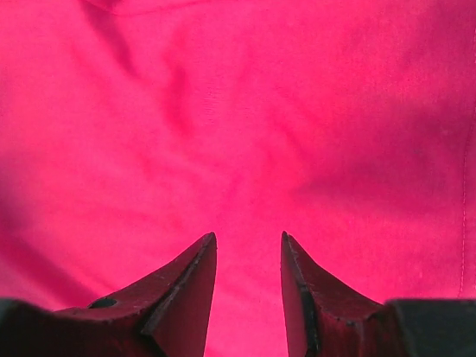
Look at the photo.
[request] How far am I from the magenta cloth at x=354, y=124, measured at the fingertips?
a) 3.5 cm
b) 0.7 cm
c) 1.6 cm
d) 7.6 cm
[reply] d
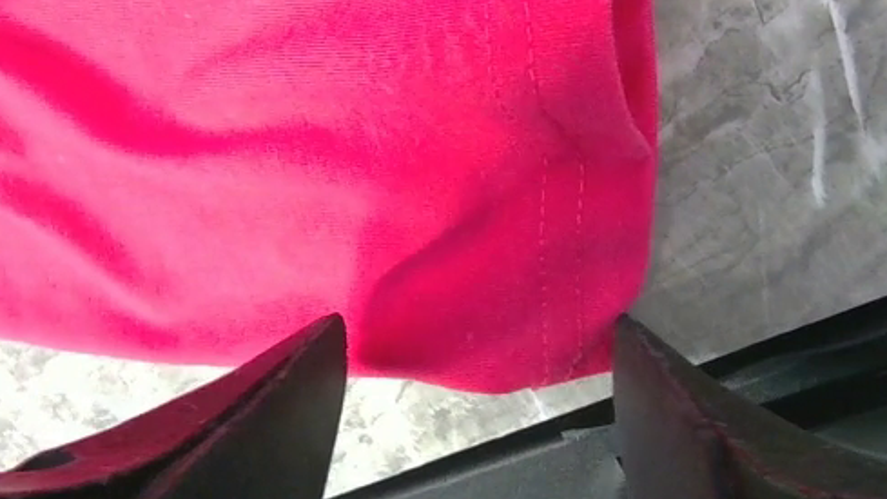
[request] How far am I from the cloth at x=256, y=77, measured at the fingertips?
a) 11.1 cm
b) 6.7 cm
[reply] b
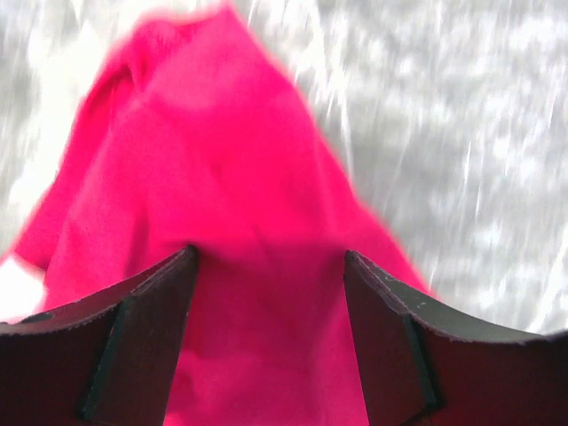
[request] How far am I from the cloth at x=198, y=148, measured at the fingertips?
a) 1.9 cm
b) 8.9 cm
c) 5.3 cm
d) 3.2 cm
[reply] c
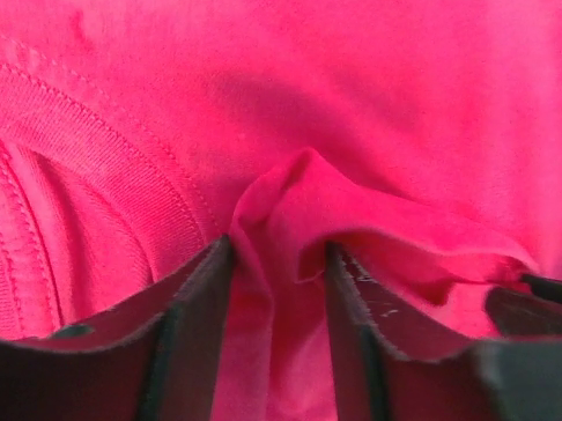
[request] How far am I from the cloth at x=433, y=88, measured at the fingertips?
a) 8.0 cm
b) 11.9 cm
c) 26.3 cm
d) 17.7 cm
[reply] a
